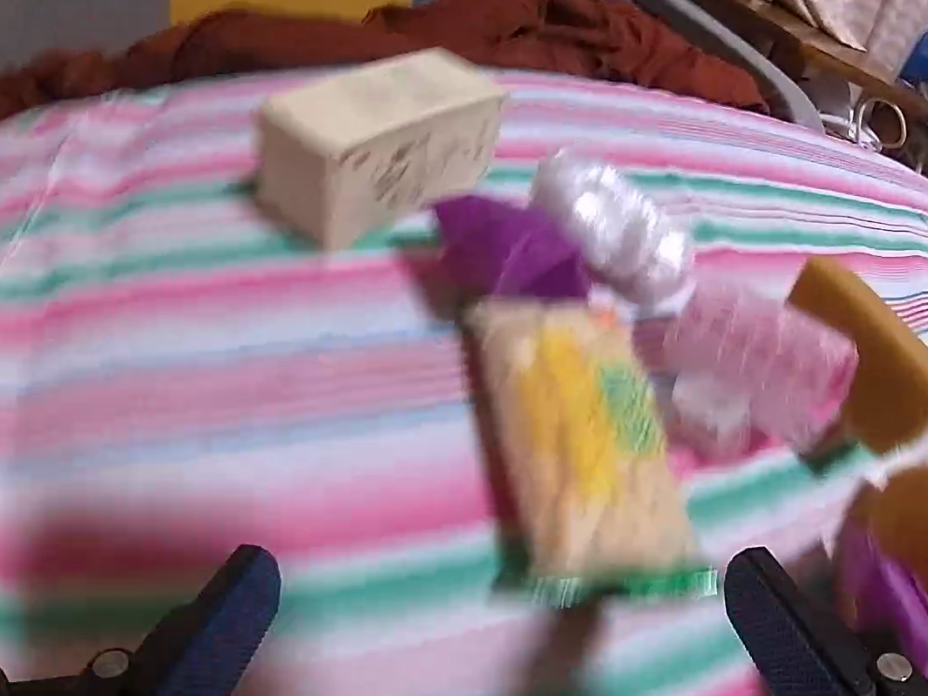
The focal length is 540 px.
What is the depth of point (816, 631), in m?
0.074
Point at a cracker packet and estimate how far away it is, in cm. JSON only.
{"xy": [603, 516], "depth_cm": 14.0}
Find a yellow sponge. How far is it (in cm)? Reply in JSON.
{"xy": [898, 394], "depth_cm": 15.6}
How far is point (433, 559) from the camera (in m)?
0.142
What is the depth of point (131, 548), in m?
0.122
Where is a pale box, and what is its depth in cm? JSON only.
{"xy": [362, 146], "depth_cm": 16.9}
